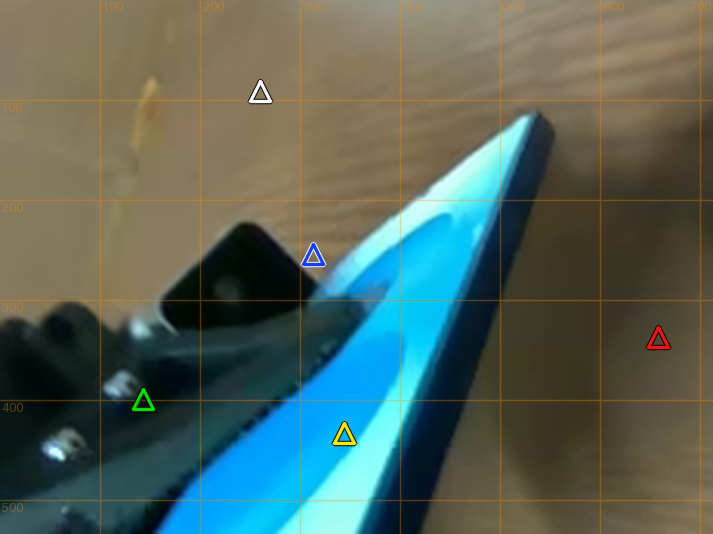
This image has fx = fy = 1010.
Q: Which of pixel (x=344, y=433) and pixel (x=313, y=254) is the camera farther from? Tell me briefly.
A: It would be pixel (x=313, y=254).
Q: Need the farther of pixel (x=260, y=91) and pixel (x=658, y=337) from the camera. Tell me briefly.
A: Pixel (x=260, y=91), it's more distant.
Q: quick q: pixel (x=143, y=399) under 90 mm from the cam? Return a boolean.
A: False
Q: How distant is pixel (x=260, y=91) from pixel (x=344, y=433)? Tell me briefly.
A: Roughly 516 mm.
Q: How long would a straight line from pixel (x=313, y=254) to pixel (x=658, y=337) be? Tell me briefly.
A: The distance is about 254 mm.
